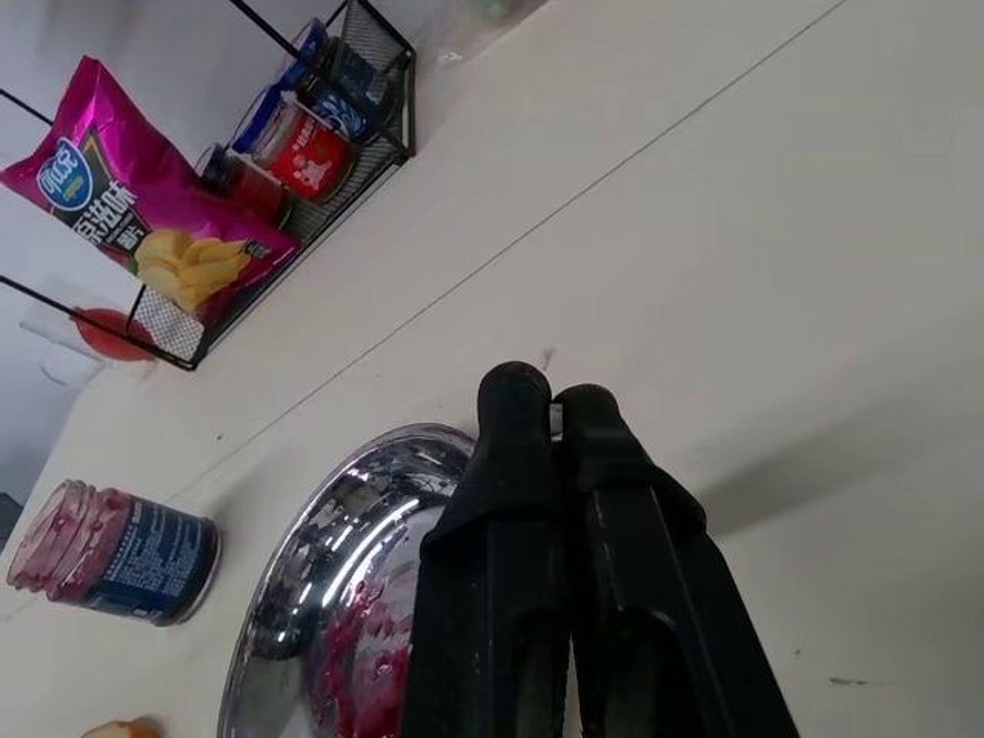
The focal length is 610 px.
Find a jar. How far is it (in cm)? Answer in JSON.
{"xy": [285, 139], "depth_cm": 45.0}
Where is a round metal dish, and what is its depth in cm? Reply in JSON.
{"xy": [319, 661], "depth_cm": 21.8}
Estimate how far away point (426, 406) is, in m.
0.255
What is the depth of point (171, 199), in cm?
44.2
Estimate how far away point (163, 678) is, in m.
0.303
